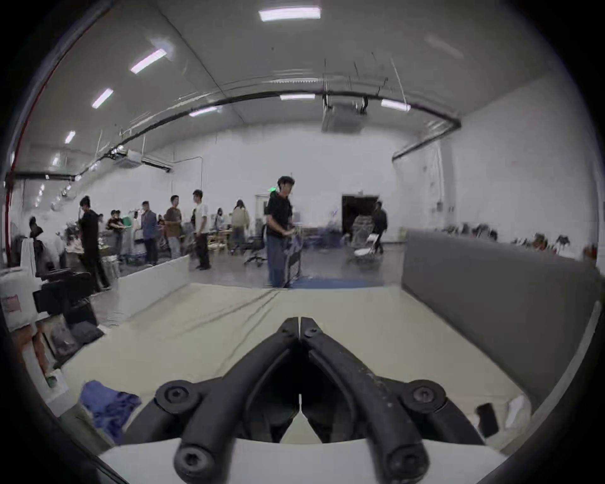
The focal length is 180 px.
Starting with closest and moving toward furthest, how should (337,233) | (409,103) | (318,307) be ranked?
(318,307)
(409,103)
(337,233)

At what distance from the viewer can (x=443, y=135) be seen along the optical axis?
3466 mm

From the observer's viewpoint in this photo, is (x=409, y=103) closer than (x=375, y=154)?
Yes

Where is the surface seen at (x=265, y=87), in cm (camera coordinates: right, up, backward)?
(-115.6, 479.2, -407.4)

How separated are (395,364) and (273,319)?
703 mm

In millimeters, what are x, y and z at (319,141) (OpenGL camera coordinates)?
(710, 4176, -6680)

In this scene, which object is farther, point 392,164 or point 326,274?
point 392,164

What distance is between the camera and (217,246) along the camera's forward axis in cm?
432.6

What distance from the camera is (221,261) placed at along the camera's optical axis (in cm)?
459.1

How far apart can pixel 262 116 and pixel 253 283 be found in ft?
21.663

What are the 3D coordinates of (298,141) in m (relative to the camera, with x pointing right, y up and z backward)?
(-0.155, 4.178, -6.703)

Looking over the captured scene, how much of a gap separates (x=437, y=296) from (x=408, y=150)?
21.432ft

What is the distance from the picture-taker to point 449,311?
2.507 feet

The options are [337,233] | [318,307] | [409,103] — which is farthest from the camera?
[337,233]

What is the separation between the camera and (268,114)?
591.2 centimetres

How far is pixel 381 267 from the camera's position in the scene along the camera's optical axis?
387.1 cm

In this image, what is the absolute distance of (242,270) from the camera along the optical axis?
3.747m

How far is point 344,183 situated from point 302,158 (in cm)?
195.7

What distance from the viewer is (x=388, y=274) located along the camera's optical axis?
131.22 inches

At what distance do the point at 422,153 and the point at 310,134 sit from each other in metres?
5.304

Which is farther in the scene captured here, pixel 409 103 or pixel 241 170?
pixel 241 170

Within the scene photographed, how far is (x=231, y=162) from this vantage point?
6.840 m

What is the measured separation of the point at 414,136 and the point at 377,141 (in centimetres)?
211.5
